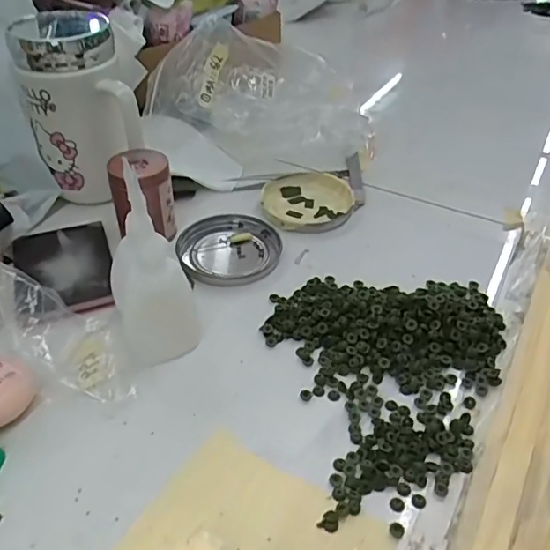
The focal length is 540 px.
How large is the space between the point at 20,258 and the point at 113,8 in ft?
0.95

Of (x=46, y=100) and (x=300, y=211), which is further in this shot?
(x=300, y=211)

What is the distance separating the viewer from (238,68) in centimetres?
54.0

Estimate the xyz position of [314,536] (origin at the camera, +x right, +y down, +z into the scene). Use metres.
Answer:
(0.019, 0.125, 0.259)

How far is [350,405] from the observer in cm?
31.5

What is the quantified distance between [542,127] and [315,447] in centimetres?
113.6

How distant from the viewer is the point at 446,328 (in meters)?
0.34

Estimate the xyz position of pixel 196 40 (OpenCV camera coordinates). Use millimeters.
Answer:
(-74, -221, 511)

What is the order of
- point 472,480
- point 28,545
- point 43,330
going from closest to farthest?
point 28,545 → point 472,480 → point 43,330

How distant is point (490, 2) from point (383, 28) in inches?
8.08

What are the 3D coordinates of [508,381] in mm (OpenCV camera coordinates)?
(140, 64, 326)

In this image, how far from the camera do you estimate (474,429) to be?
11.99 inches

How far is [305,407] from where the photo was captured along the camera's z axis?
1.036ft

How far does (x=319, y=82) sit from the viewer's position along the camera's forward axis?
1.831ft

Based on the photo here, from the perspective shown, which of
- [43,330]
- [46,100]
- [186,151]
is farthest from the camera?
[186,151]

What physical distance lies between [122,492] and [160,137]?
0.35m

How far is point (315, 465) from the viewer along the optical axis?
286 millimetres

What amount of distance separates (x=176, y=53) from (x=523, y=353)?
1.271 ft

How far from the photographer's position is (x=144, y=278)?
1.003ft

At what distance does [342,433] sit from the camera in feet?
0.99

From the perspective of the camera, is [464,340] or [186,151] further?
[186,151]

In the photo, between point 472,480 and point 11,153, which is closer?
point 472,480

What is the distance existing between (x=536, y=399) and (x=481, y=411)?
3.2 centimetres
